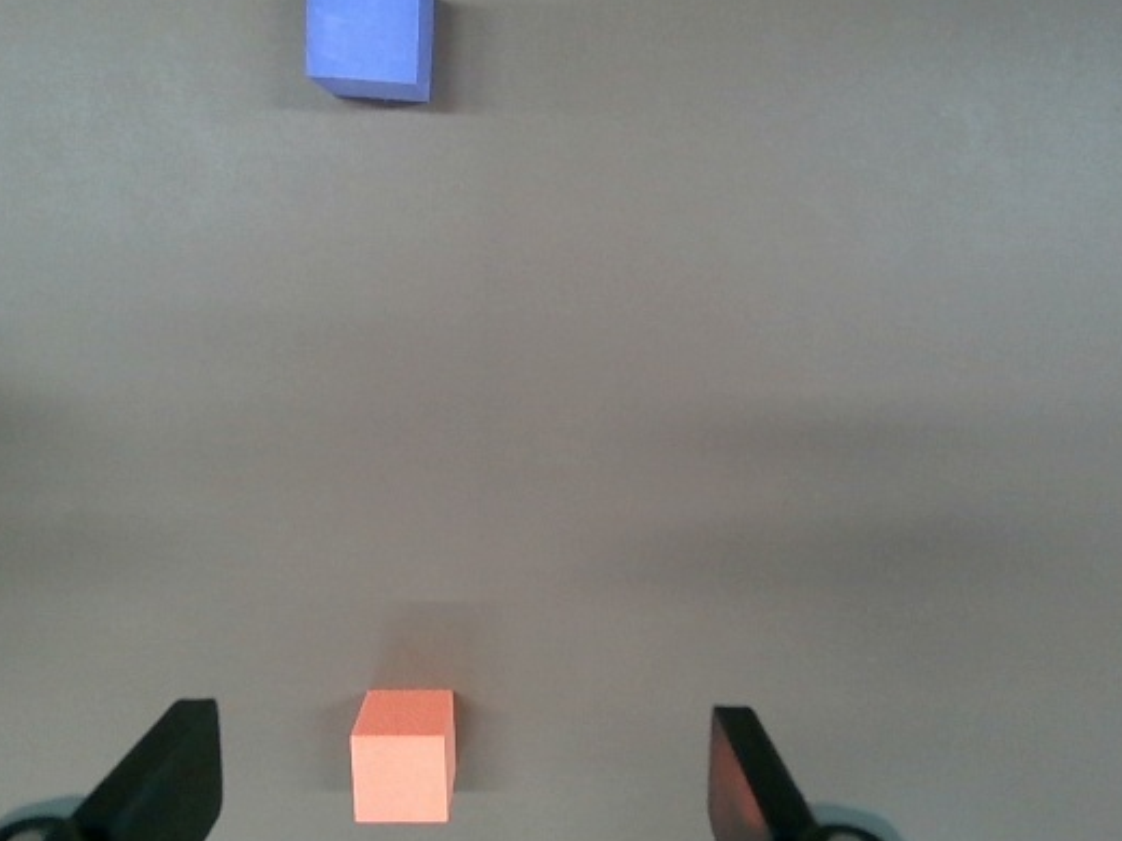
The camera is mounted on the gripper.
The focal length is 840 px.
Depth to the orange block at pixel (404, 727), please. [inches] Roughly 21.3 inches from the viewpoint.
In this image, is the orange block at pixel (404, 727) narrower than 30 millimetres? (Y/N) N
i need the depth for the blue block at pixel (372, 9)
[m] Approximately 0.438 metres.
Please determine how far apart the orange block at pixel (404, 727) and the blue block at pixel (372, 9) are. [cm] My estimate is 43.0 centimetres.
